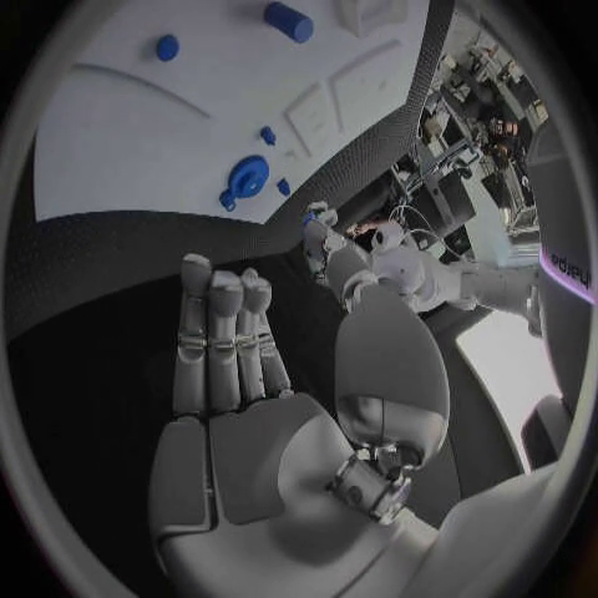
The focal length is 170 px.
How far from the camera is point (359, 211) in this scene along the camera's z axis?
4.120ft

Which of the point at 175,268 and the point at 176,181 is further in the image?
the point at 175,268

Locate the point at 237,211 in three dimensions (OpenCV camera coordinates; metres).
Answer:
(-0.101, -0.124, 0.272)

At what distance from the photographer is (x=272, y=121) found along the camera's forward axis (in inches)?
6.01

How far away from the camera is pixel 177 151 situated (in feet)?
0.374

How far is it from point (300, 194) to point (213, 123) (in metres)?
0.278

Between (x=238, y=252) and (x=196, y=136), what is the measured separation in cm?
33.1

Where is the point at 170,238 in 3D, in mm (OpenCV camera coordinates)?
(-192, -74, 211)

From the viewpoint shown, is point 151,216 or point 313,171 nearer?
point 151,216

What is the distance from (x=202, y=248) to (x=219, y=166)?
0.172 m

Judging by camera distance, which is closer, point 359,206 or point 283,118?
point 283,118

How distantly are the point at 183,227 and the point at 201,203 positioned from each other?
1.88 inches

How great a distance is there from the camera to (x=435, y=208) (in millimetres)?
883

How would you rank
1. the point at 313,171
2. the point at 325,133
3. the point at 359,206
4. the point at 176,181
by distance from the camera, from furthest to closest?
the point at 359,206 → the point at 313,171 → the point at 325,133 → the point at 176,181

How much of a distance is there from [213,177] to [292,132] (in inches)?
4.47

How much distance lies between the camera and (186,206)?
0.591 feet

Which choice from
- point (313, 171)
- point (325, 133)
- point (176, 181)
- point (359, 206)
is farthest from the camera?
point (359, 206)

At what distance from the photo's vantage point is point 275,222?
42.7cm

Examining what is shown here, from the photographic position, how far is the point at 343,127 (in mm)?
215

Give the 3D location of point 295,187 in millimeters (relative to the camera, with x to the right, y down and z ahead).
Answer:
(3, -187, 323)

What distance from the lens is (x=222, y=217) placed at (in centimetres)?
26.5

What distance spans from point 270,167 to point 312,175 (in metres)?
0.126

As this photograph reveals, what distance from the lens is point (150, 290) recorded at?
25.5 cm
